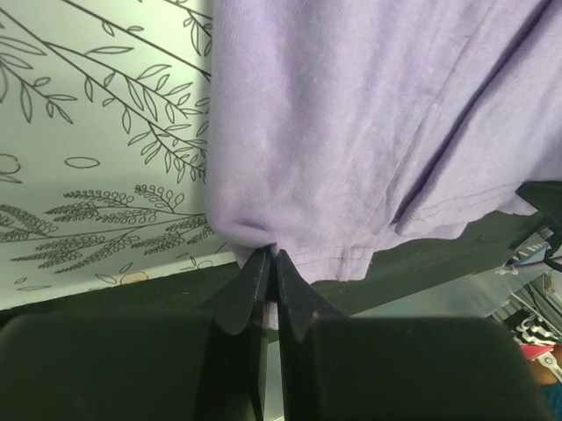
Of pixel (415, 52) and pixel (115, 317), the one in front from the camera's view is pixel (115, 317).
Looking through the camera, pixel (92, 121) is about 83 mm away.
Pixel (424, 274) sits 305 mm from the camera.
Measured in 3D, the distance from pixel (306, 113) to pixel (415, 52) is 41 mm.
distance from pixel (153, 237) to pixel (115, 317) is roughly 94 mm
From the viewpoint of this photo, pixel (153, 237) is 123 mm away.
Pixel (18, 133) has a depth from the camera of 78 mm.
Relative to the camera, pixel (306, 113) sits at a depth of 106 mm.
